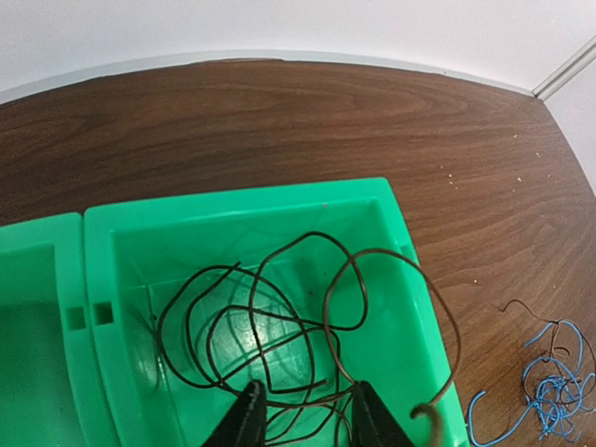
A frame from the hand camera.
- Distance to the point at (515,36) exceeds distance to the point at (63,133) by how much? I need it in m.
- 0.177 m
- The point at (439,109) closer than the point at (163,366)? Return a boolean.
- False
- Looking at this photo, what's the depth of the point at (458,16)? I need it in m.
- 0.291 m
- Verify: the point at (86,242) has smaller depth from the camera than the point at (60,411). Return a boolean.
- True
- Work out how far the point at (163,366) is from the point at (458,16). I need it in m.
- 0.450 m
